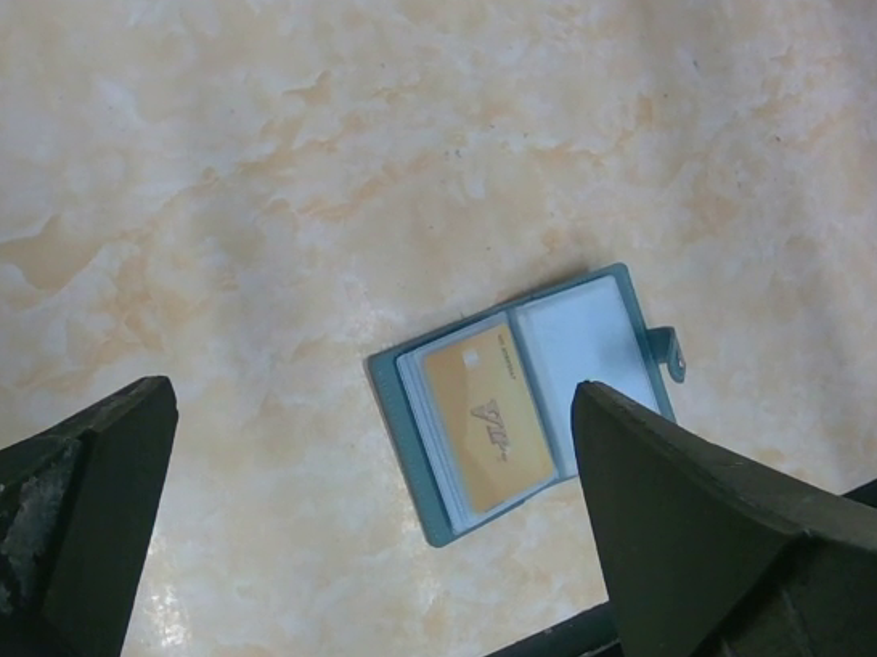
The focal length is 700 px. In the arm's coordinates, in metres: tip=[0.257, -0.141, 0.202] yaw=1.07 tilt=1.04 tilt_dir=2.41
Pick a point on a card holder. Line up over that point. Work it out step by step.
Card holder: at (571, 333)
Spot straight below the gripper: (221, 398)
Offset right in the picture ≈ 0.183 m
Offset up in the picture ≈ 0.036 m
Picture right, in the arm's axes = (cos(yaw), sin(yaw)) = (cos(1.07), sin(1.07)) = (0.480, 0.877)
Picture up, in the arm's axes = (-sin(yaw), cos(yaw)) = (-0.877, 0.480)
Move = offset right * picture right + offset up * picture up = 0.183 * (0.480, 0.877) + 0.036 * (-0.877, 0.480) = (0.056, 0.178) m
New position = tip + move = (0.257, -0.141) + (0.056, 0.178) = (0.313, 0.037) m
Distance to move = sqrt(0.056^2 + 0.178^2) = 0.187 m
Lined up before the move (within 0.02 m)? 0.187 >= 0.02, so no
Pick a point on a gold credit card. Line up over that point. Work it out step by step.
Gold credit card: at (495, 437)
Spot straight below the gripper: (221, 398)
Offset right in the picture ≈ 0.139 m
Offset up in the picture ≈ -0.019 m
Picture right, in the arm's axes = (cos(yaw), sin(yaw)) = (cos(1.07), sin(1.07)) = (0.480, 0.877)
Picture up, in the arm's axes = (-sin(yaw), cos(yaw)) = (-0.877, 0.480)
Move = offset right * picture right + offset up * picture up = 0.139 * (0.480, 0.877) + (-0.019) * (-0.877, 0.480) = (0.083, 0.113) m
New position = tip + move = (0.257, -0.141) + (0.083, 0.113) = (0.340, -0.028) m
Distance to move = sqrt(0.083^2 + 0.113^2) = 0.140 m
Lined up before the move (within 0.02 m)? 0.140 >= 0.02, so no
